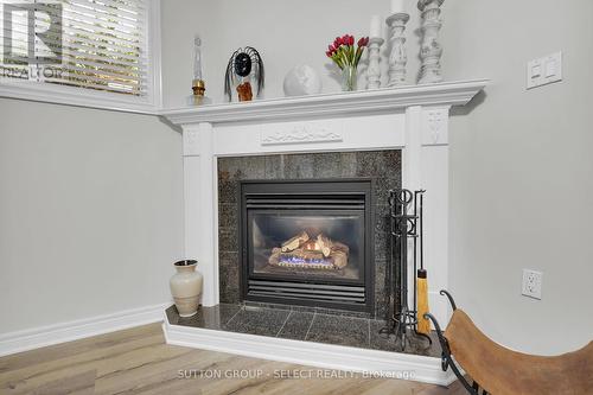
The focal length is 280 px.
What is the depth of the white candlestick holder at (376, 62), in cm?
165.9
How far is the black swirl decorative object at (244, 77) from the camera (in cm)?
195.3
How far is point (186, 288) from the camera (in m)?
1.765
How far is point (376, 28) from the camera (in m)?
1.619
